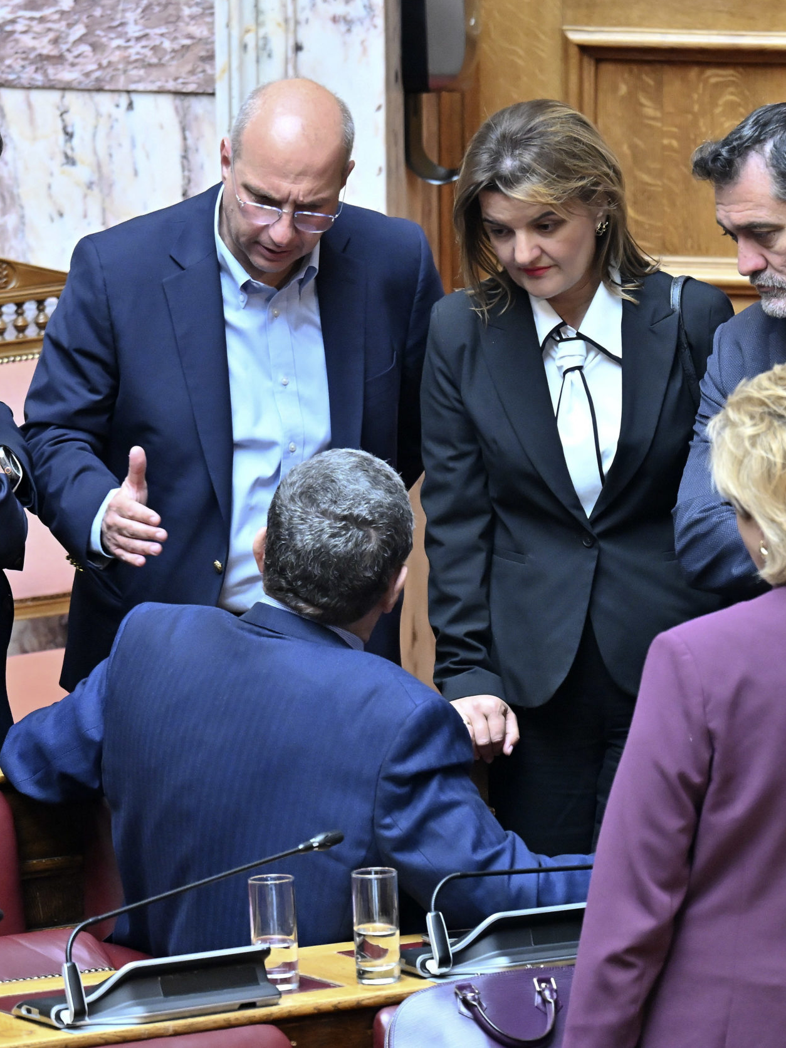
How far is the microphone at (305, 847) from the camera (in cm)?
1980.0
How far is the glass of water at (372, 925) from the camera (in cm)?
1980.0
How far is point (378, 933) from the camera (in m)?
19.771
